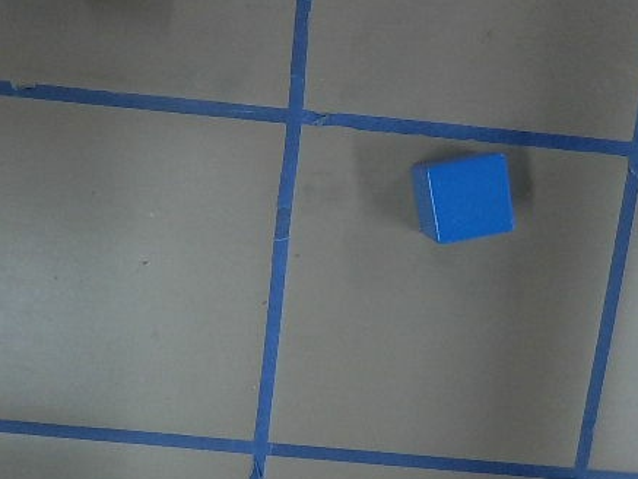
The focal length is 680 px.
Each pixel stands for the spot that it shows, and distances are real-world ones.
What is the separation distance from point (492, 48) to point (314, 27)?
12.0 centimetres

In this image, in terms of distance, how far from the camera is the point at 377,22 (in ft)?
1.50

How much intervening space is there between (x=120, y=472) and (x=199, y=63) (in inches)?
11.68

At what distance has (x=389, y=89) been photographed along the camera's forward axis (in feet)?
1.52

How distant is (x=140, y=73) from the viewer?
45.0 centimetres

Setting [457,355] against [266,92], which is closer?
[266,92]

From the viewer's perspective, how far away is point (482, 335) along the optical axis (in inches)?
19.29

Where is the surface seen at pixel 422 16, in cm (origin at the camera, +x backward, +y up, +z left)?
(-45.8, 14.8, -6.8)

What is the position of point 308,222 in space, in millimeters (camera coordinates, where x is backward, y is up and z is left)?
(-471, 12, 7)

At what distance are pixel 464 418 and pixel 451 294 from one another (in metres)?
0.09

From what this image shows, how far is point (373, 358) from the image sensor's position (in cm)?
48.7

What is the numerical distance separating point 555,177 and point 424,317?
132 mm

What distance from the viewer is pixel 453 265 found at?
1.580 ft

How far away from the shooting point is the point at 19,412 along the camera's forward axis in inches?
18.68

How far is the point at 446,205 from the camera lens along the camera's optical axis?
0.42 metres

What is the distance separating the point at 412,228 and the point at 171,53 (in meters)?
0.20

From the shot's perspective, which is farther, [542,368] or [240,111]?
[542,368]

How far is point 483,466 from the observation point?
504 millimetres

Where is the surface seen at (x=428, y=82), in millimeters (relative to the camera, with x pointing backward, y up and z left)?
(-464, 105, -73)

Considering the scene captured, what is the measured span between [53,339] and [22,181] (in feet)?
0.37
